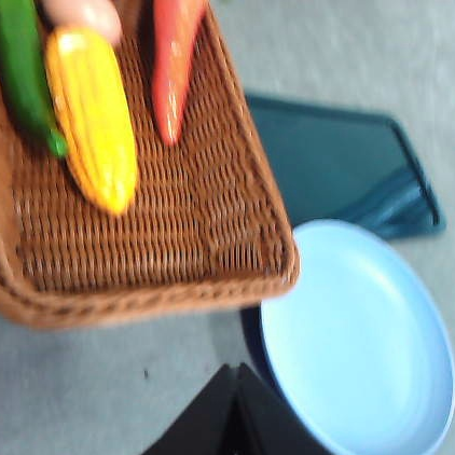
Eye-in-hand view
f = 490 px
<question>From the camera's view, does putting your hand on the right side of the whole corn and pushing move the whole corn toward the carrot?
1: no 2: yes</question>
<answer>1: no</answer>
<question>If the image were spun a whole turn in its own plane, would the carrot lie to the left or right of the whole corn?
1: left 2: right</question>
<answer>2: right</answer>
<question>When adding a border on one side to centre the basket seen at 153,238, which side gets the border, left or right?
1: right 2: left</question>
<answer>2: left</answer>
